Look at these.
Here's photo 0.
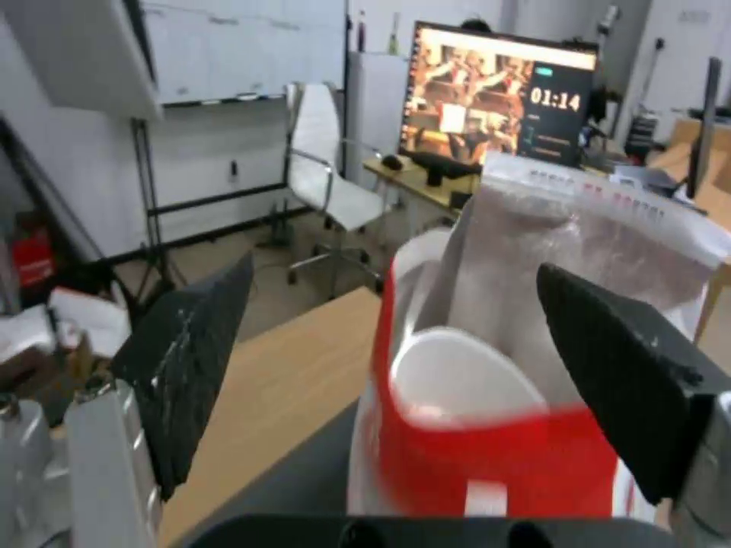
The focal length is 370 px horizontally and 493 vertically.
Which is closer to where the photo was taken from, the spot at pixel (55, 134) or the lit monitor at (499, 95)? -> the lit monitor at (499, 95)
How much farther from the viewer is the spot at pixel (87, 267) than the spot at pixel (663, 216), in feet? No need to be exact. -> ~6 ft
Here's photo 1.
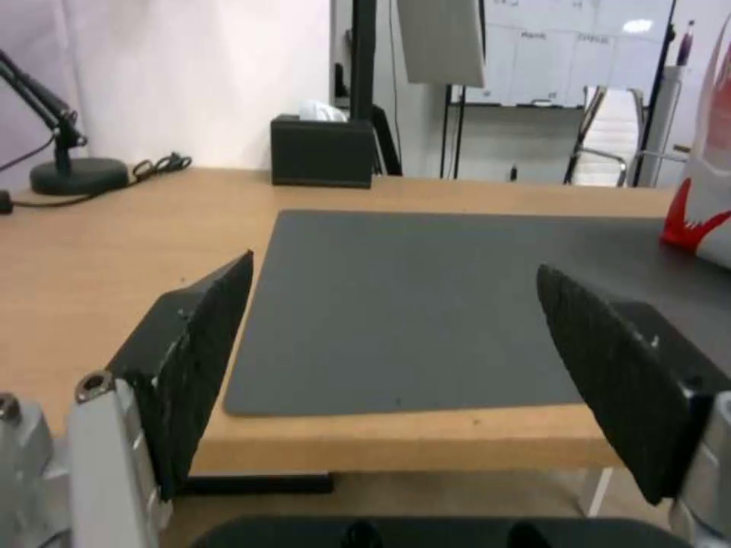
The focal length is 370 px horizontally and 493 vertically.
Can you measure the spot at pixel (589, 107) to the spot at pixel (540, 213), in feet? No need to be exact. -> ~7 ft
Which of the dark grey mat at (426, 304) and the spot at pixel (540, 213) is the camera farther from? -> the spot at pixel (540, 213)
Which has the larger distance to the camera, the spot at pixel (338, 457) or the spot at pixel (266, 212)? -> the spot at pixel (266, 212)
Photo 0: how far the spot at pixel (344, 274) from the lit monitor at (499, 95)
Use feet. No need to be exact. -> ~5 ft
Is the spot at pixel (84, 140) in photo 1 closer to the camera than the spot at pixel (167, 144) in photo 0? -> yep
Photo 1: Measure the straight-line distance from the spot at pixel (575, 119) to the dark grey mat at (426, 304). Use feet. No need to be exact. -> ~11 ft
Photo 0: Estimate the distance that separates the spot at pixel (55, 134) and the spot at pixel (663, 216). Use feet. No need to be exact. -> ~9 ft
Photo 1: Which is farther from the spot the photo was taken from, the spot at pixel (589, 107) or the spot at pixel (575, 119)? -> the spot at pixel (575, 119)
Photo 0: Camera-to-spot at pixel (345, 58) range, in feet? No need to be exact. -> ~10 ft
